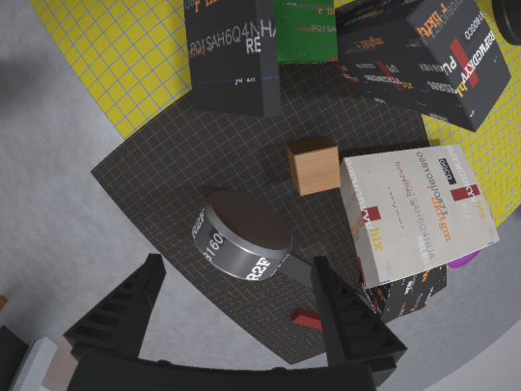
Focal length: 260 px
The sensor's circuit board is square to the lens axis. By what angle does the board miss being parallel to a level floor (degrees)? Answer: 27°
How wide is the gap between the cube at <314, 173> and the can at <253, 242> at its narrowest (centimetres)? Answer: 3 cm
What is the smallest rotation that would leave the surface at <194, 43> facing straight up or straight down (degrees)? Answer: 55°
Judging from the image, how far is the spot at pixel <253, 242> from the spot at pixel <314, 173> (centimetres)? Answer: 8 cm
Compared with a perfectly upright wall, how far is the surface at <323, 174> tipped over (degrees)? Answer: 90°
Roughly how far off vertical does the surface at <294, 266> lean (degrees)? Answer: 90°
